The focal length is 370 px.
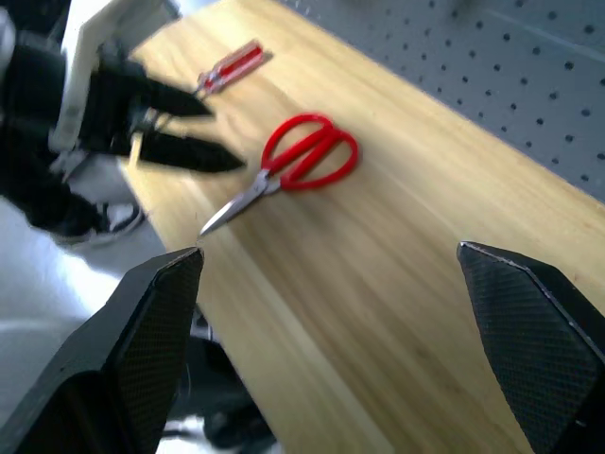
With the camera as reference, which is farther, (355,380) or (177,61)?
(177,61)

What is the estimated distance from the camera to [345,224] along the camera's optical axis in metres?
0.307

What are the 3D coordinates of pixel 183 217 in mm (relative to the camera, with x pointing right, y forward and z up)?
(-104, 341, 9)

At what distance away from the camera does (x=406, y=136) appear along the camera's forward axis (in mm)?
341

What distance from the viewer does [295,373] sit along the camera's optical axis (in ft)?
0.836

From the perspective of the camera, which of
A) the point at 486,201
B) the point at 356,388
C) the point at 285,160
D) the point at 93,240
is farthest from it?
the point at 93,240

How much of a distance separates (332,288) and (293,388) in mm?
75

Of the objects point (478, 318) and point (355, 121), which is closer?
point (478, 318)

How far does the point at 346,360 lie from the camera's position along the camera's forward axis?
9.95 inches

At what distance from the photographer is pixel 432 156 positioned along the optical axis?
1.063 ft

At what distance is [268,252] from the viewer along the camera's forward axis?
307mm

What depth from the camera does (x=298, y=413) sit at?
0.242 metres

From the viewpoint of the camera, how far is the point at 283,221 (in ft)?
1.047

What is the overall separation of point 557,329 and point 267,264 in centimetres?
24.7

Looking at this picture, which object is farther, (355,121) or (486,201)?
(355,121)

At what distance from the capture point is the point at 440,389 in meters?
0.233

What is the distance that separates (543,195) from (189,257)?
29.3 cm

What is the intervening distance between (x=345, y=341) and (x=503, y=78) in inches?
9.82

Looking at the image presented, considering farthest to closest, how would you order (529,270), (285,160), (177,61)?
(177,61) → (285,160) → (529,270)

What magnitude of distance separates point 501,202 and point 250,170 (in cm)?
21.8

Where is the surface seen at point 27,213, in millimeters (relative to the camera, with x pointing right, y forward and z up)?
(-722, 986, 37)

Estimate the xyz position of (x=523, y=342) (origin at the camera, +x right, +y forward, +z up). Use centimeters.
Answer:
(4.6, 7.5, -2.3)
